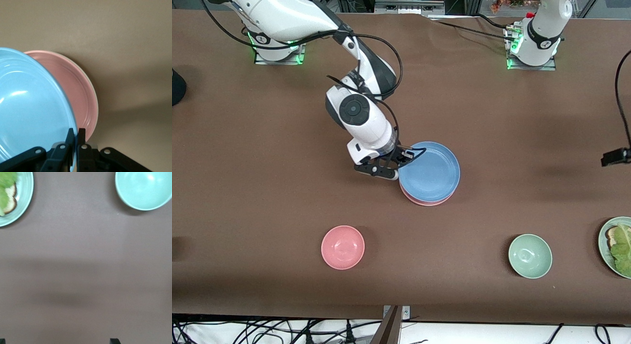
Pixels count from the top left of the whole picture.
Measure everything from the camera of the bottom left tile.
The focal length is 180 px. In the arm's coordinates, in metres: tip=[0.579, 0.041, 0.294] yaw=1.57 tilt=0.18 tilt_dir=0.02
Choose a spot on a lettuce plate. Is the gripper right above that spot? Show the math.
Lettuce plate: at (25, 192)
Where the gripper would land: (64, 269)
Offset right in the picture ≈ -0.085 m
Offset up in the picture ≈ 0.183 m
Picture right, in the arm's axes = (cos(yaw), sin(yaw)) = (cos(1.57), sin(1.57)) = (0.001, 1.000)
Picture up, in the arm's axes = (-sin(yaw), cos(yaw)) = (-1.000, 0.001)
Move = offset right * picture right + offset up * picture up = -0.085 * (0.001, 1.000) + 0.183 * (-1.000, 0.001) = (-0.183, -0.085) m
Goal = tip + move = (0.579, 0.041) + (-0.183, -0.085) = (0.396, -0.044) m
Length of the move = sqrt((-0.183)^2 + (-0.085)^2) = 0.202 m
Lined up (within 0.02 m)? 0.202 >= 0.02, so no
